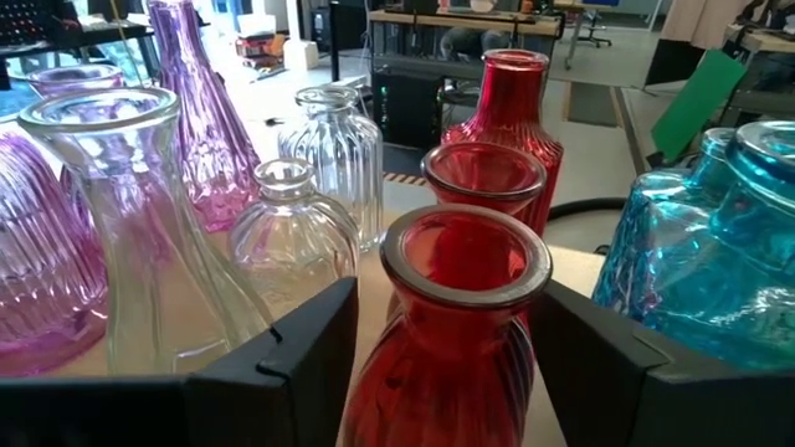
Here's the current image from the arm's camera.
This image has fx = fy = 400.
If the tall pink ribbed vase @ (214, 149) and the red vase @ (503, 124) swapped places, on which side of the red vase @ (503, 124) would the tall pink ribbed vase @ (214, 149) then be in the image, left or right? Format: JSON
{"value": "right"}

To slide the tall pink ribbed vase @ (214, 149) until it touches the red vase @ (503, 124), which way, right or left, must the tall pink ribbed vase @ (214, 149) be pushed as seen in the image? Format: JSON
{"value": "right"}

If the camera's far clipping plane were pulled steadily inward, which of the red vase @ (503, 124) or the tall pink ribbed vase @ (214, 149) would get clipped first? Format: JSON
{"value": "the tall pink ribbed vase"}

